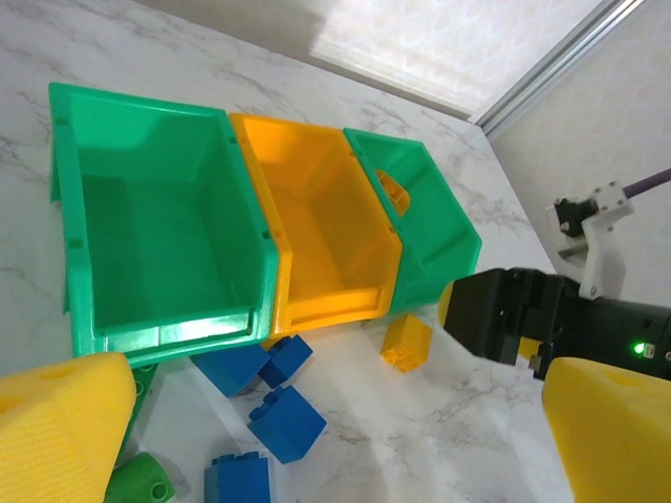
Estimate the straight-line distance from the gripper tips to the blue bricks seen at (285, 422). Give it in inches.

approximately 8.1 inches

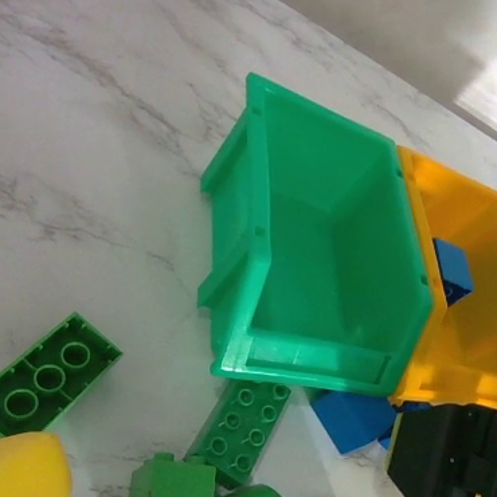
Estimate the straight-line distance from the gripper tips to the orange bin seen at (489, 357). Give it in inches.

approximately 13.5 inches

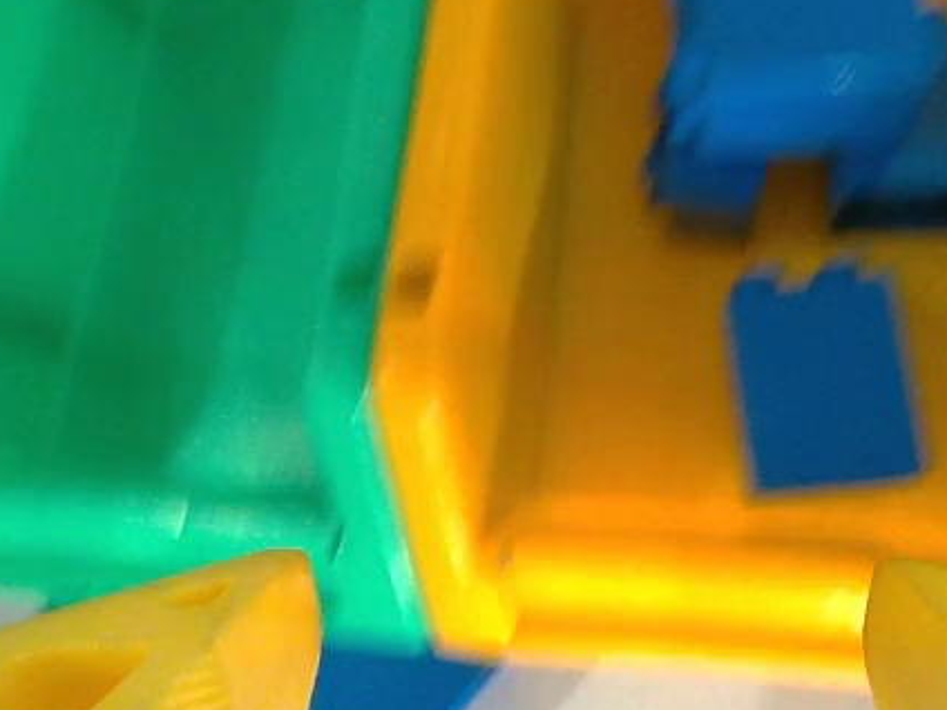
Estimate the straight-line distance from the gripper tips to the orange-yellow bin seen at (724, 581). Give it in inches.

approximately 2.2 inches

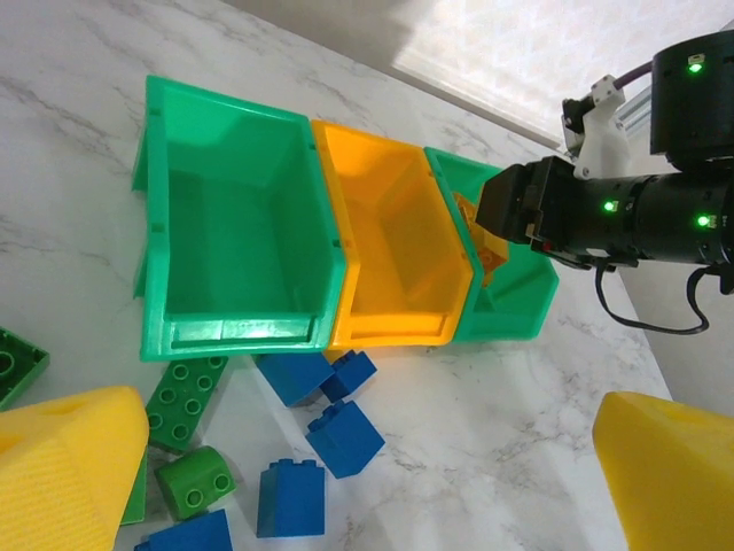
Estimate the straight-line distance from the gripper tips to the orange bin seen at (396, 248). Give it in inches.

approximately 13.7 inches

